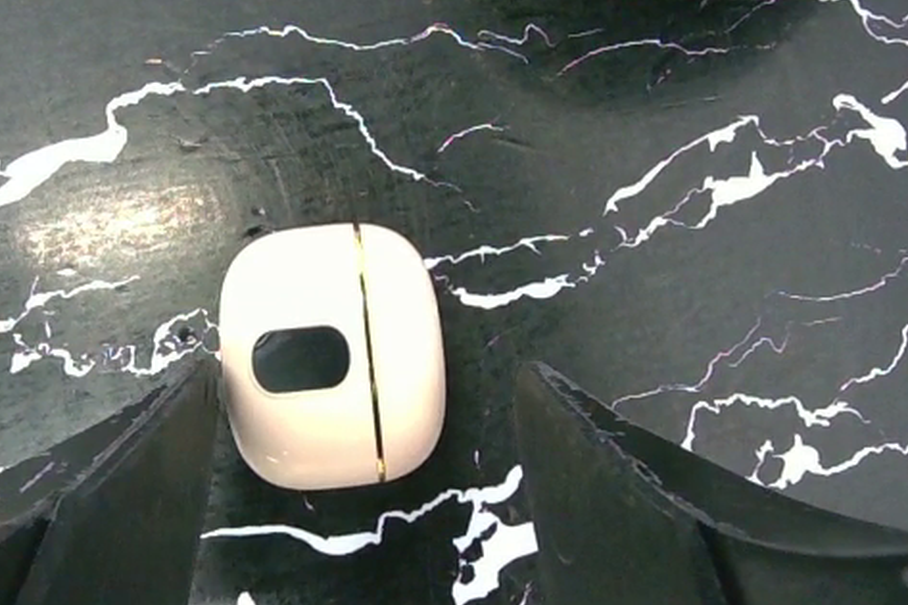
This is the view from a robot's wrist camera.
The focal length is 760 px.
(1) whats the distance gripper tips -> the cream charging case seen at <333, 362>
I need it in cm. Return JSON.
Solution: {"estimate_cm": 0.6}
